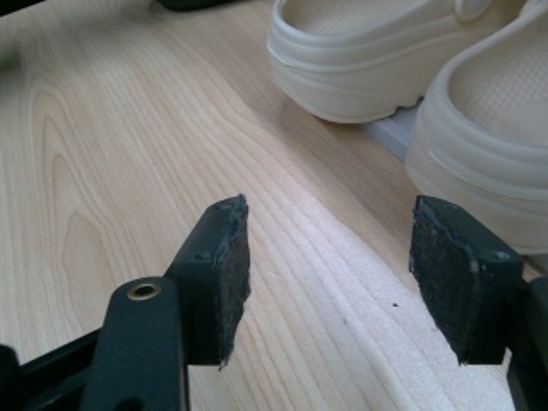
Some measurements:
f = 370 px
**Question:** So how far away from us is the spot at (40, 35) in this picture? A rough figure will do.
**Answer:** Approx. 0.37 meters

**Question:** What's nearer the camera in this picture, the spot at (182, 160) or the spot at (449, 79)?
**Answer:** The spot at (449, 79)

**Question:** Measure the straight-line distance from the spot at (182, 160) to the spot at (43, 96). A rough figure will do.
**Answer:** Approx. 0.15 meters

